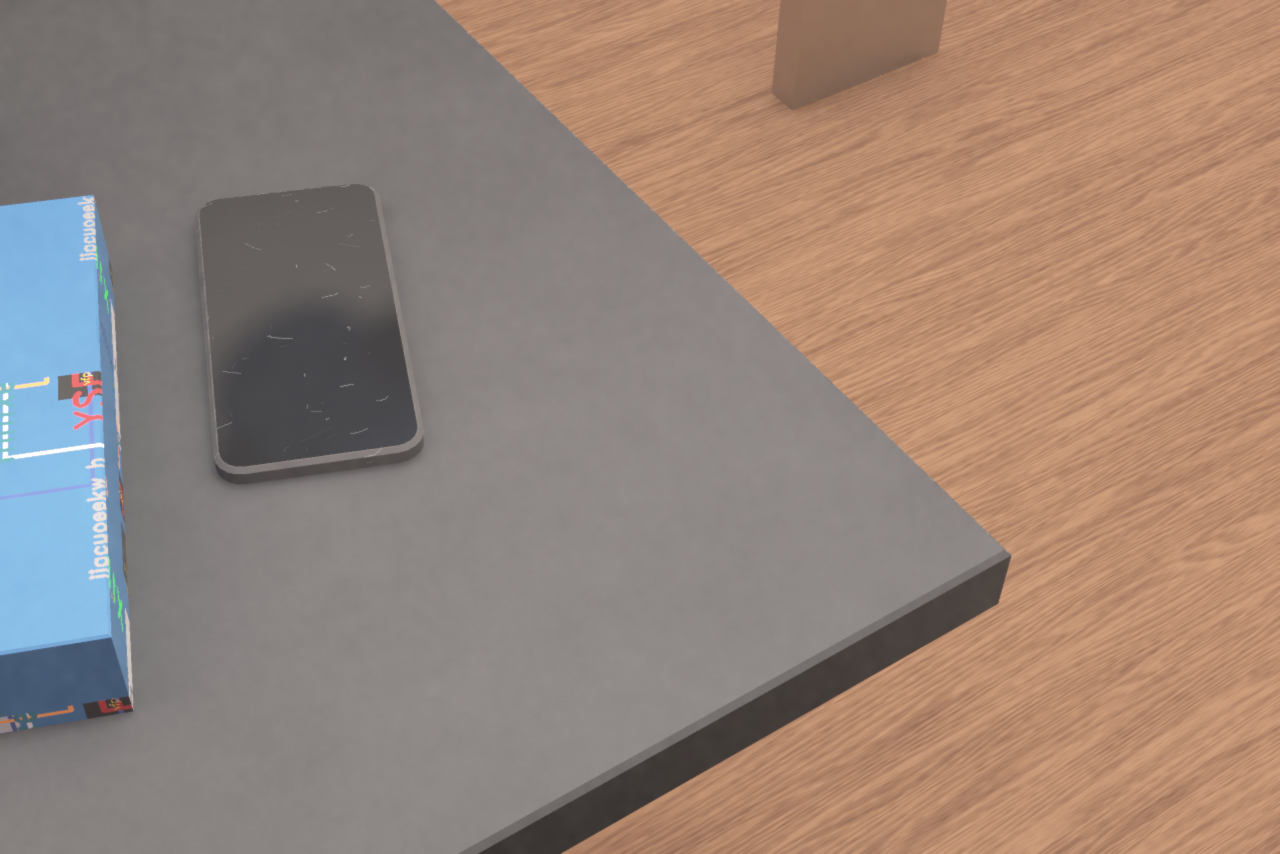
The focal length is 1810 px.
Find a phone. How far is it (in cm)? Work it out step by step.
Position in the image: (304, 335)
Edge pixels: (205, 345), (402, 318)
Size in the image = √((402 - 205)² + (345 - 318)²) = 199 px
Physical size ≈ 7.0 cm
Distance = focal length × physical size / size in the image = 1810 × 7.0 / 199 = 63.7 cm
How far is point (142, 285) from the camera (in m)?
0.674
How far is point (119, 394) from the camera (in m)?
0.635
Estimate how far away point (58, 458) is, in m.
0.561
